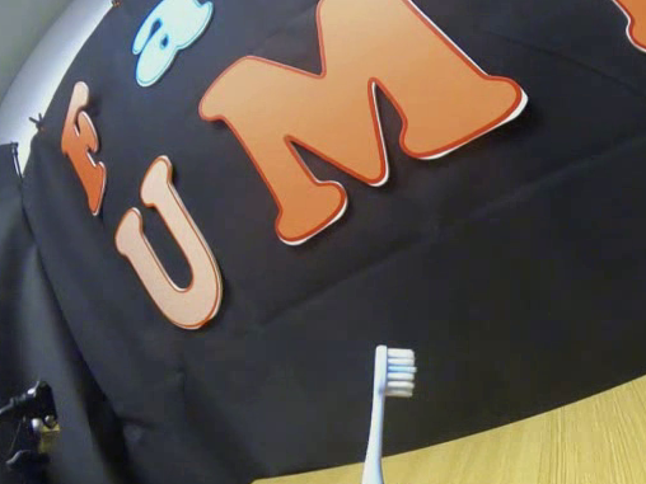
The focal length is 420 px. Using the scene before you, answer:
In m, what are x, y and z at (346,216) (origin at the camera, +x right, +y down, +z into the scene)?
(0.028, -0.036, 0.503)

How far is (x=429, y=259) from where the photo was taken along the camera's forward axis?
18.15 inches

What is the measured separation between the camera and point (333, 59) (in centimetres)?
46.2

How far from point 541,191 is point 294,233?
12.32 inches

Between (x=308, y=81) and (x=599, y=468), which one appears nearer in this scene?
(x=599, y=468)

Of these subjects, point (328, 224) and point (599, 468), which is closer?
point (599, 468)

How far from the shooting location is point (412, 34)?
40.6cm

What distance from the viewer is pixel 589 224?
35.8 centimetres

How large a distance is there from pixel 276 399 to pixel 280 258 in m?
0.28

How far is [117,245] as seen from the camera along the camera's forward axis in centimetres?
82.3

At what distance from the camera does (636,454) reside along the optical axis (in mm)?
242

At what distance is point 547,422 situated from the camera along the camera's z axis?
403 millimetres

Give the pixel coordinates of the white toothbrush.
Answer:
(377, 450)

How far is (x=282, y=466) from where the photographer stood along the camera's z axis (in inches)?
26.97

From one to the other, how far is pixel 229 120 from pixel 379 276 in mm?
336

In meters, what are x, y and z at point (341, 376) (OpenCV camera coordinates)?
(0.025, 0.222, 0.567)

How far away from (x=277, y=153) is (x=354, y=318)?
10.61 inches

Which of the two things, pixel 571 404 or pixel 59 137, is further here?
pixel 59 137
